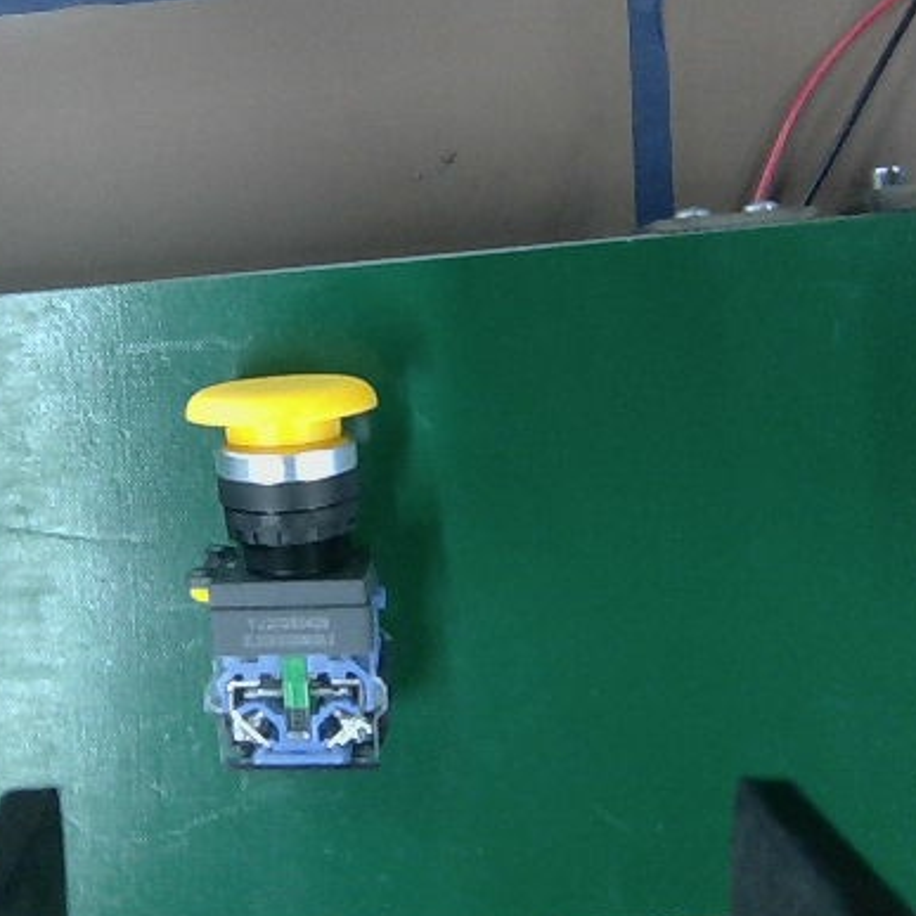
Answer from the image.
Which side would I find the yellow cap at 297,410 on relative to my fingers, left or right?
left
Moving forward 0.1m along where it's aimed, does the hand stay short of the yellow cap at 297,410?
no
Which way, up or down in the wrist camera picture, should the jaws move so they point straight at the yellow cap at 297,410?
up
